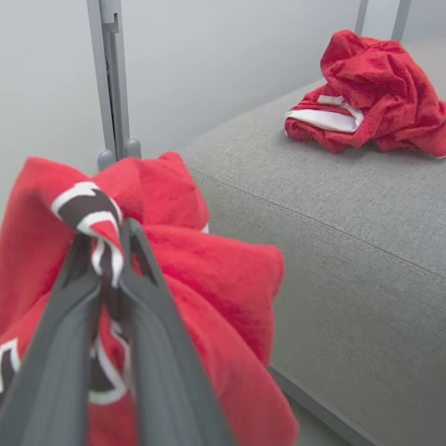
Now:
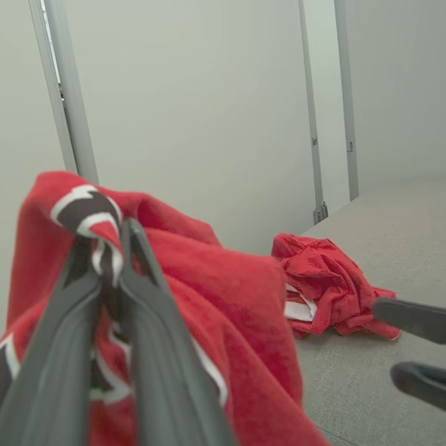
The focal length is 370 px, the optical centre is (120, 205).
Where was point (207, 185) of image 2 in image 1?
[239, 5]
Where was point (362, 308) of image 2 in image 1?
[419, 119]
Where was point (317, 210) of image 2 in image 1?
hidden
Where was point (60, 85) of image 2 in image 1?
out of view
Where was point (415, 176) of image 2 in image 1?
out of view
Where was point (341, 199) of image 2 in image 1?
hidden
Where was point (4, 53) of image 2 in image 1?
out of view
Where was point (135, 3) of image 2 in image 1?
out of view
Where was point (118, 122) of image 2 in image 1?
out of view
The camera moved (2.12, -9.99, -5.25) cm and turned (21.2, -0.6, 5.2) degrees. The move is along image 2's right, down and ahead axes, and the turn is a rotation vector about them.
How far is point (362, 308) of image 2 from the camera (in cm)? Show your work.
Match in image 1: (419, 119)
Lens distortion: too large to triangulate
Depth by eye: about 44.3 cm
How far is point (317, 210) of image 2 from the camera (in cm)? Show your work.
Match in image 1: hidden, so can't triangulate
Depth by eye: about 149.7 cm
